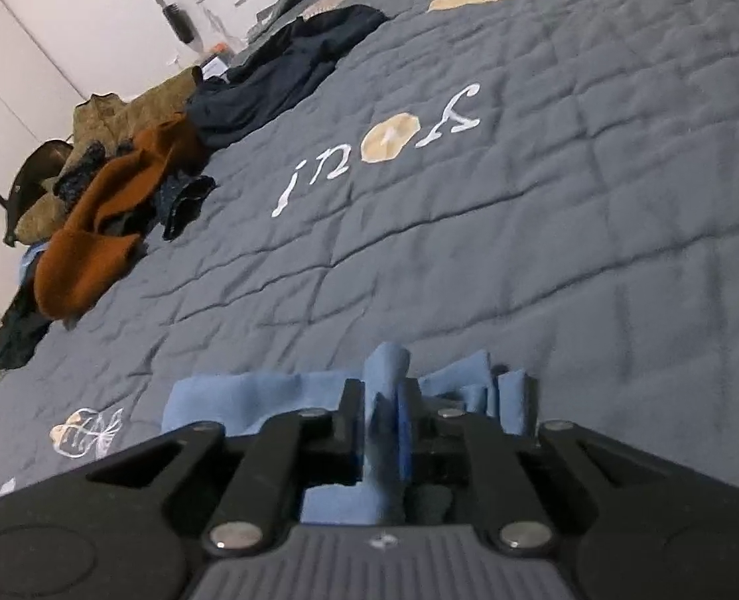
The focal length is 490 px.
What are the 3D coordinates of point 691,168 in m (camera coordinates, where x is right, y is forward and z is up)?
(0.157, 0.196, 0.063)

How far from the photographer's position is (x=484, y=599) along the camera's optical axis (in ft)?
0.151

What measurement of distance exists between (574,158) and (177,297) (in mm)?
353

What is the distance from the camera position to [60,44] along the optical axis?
73.35 inches

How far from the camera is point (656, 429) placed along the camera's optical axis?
145 millimetres

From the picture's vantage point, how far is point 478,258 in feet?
0.832

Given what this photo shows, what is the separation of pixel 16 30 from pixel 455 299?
8.956ft

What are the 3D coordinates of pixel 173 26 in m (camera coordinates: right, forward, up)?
(-0.825, 1.701, 1.121)

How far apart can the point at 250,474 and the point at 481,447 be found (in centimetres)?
4.0

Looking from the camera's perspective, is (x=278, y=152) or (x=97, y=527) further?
(x=278, y=152)

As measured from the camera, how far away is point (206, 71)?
68.86 inches

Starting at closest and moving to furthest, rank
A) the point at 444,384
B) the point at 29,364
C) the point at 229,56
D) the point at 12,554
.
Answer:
the point at 12,554
the point at 444,384
the point at 29,364
the point at 229,56

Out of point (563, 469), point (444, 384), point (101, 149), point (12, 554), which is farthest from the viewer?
point (101, 149)

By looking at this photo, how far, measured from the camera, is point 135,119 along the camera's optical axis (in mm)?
998

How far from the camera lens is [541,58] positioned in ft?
1.126

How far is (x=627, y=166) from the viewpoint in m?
0.225

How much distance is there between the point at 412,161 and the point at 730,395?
273 millimetres

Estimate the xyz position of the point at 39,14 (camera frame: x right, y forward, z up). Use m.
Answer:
(-1.662, 1.727, 1.383)

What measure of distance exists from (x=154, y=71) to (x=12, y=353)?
173.9 cm

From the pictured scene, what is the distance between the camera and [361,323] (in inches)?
10.83

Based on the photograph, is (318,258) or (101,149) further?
(101,149)

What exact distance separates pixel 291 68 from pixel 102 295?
44.5 centimetres

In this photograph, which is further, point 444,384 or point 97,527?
point 444,384
